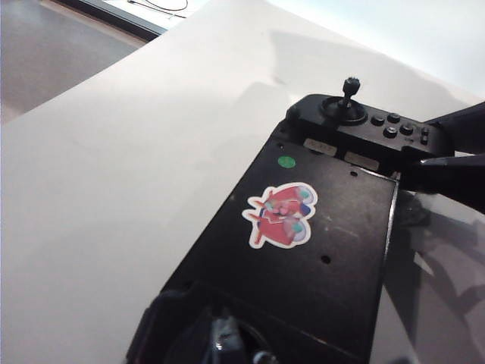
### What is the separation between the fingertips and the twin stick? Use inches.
around 6.5 inches

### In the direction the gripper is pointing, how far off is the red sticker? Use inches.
around 2.8 inches

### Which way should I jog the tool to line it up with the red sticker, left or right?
right

